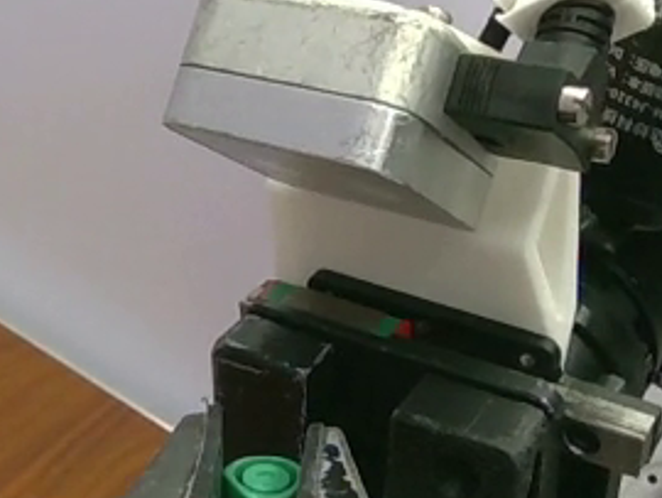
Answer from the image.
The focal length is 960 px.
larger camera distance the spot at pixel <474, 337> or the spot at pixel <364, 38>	The spot at pixel <474, 337>
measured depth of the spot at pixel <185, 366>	93 centimetres
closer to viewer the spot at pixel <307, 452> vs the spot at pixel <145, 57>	The spot at pixel <307, 452>
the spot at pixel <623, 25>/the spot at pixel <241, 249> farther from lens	The spot at pixel <241, 249>
